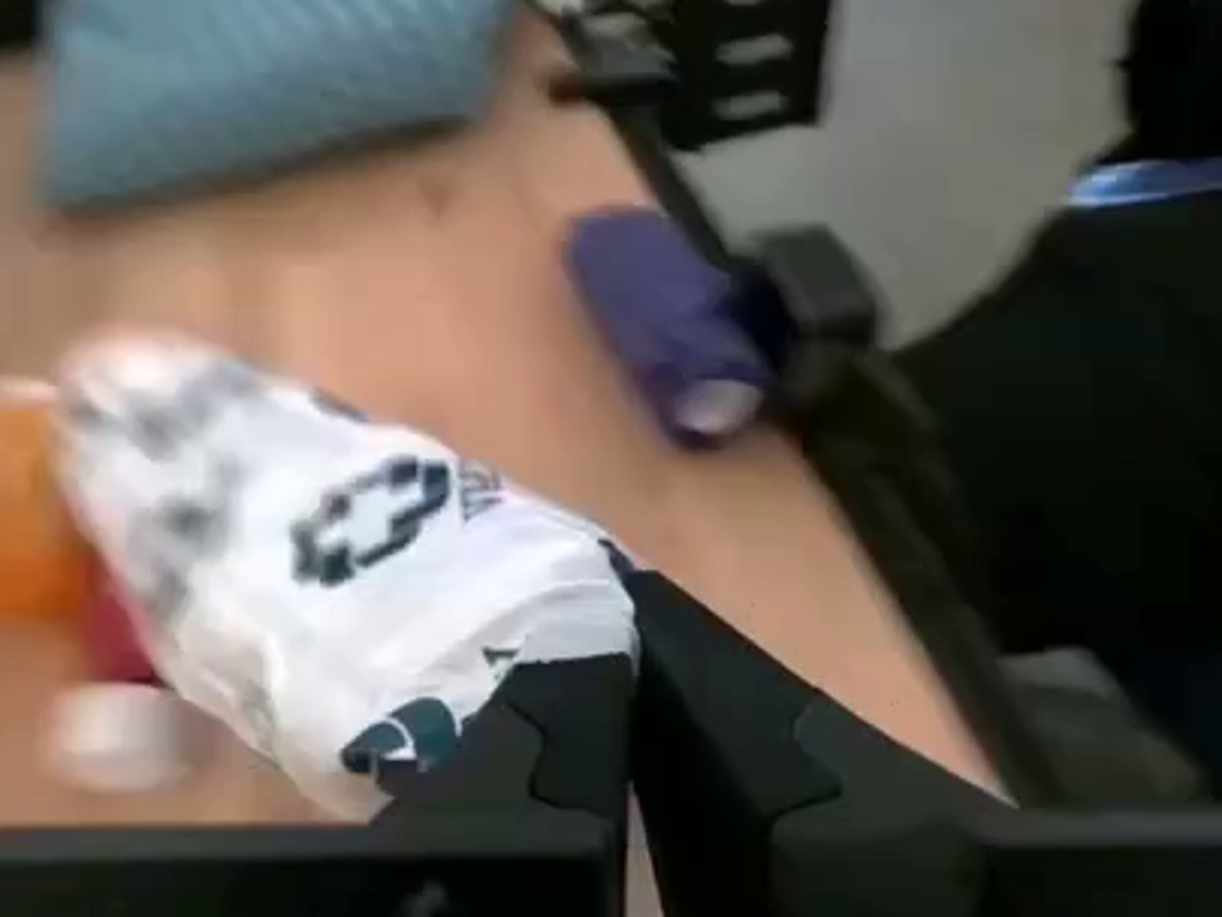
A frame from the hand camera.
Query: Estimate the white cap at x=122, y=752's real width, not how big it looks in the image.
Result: 3.5 cm
